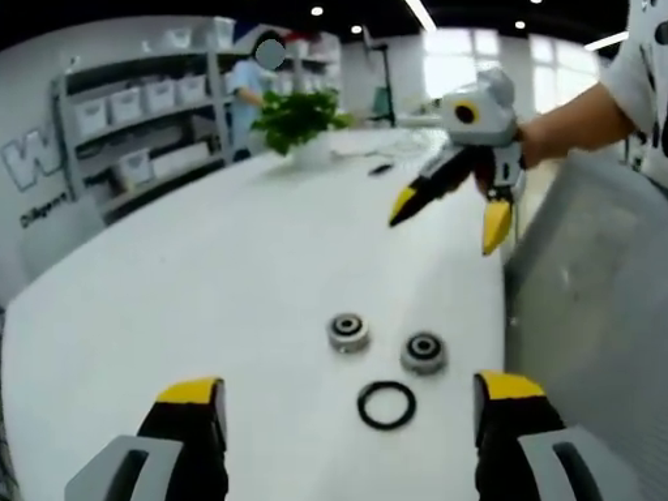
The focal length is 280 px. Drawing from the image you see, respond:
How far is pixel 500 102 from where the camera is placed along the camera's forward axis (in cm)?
21.4

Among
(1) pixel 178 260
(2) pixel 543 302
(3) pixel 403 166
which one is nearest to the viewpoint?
(2) pixel 543 302

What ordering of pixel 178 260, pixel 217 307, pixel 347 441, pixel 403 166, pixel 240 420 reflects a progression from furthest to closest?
pixel 403 166 > pixel 178 260 > pixel 217 307 > pixel 240 420 > pixel 347 441

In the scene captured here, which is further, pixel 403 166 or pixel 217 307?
pixel 403 166

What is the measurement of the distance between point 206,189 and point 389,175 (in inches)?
26.35

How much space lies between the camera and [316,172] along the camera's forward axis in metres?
0.893

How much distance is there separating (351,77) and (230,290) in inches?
201.44

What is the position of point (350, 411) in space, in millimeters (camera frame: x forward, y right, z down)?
(199, 12, 132)

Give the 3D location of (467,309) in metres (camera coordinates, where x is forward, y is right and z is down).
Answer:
(0.279, 0.149, 0.066)

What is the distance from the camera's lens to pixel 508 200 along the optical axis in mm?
225

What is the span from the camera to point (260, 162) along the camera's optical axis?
1255 millimetres

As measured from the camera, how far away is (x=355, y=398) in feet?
0.691

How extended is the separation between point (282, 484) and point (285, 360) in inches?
4.98

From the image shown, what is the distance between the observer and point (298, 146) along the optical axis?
0.906m

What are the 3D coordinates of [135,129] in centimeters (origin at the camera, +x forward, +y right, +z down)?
(180.3, -176.1, -105.5)

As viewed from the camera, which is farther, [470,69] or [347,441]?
[470,69]

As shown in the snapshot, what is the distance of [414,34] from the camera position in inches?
142.30

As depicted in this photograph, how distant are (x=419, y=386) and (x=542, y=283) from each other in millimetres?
202

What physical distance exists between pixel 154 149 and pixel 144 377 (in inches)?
106.51

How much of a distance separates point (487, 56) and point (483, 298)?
5.000 m

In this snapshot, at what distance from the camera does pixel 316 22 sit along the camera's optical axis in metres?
3.653

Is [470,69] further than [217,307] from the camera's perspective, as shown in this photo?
Yes

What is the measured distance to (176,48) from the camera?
1.575m
